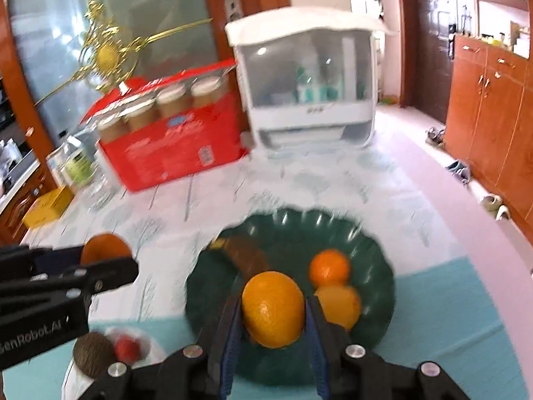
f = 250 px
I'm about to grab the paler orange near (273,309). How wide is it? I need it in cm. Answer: Roughly 2.8cm.
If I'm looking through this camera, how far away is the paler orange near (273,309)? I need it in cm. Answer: The depth is 10.4cm.
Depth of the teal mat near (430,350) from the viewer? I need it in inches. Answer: I'd estimate 8.5in.
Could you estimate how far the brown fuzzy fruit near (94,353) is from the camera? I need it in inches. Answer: Around 8.3in.
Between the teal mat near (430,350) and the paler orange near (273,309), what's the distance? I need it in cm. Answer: The distance is about 22.1cm.
